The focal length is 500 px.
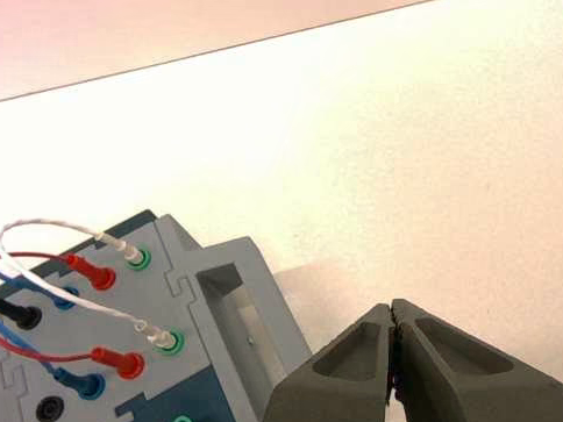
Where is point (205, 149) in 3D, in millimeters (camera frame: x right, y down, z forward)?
(-62, -52, 440)

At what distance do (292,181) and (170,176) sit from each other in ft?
0.347

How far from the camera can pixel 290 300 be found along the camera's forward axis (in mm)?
360

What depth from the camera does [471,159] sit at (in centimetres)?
38.2

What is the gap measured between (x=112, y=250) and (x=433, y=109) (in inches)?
10.73

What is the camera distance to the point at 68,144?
48.0cm

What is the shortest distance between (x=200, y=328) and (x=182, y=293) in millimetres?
26

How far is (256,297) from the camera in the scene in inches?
11.13

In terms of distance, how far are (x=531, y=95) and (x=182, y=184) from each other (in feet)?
0.998

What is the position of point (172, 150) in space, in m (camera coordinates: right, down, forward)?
(-0.091, -0.052, 0.449)

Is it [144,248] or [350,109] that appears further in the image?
[350,109]

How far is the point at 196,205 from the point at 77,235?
3.95 inches

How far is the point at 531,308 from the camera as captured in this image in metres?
0.319

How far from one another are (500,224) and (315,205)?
0.469 feet

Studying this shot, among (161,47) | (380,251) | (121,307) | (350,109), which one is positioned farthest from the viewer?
(161,47)

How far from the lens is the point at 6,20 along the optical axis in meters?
0.461

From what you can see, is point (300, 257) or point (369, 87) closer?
point (300, 257)

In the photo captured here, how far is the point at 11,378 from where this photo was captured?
283mm

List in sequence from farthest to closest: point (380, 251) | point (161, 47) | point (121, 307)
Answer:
point (161, 47) → point (380, 251) → point (121, 307)

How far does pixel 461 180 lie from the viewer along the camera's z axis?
1.232 feet

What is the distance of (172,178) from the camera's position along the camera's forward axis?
0.434 m

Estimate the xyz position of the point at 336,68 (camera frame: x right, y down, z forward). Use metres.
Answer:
(0.052, -0.130, 0.452)

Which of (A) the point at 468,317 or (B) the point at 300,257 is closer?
(A) the point at 468,317
